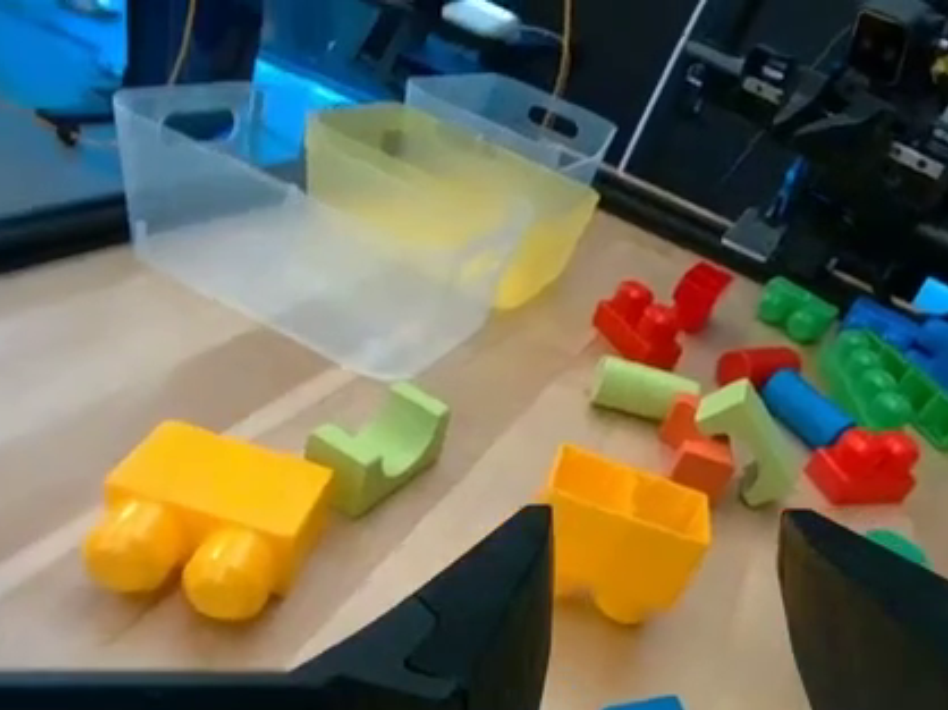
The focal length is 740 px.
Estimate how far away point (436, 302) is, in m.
0.38
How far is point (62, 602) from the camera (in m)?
0.23
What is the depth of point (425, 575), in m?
0.29
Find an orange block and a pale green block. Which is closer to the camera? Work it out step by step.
Orange block: at (704, 466), depth ≈ 37.6 cm
Pale green block: at (377, 457), depth ≈ 30.0 cm
Depths: 30.0 < 37.6
Closer: pale green block
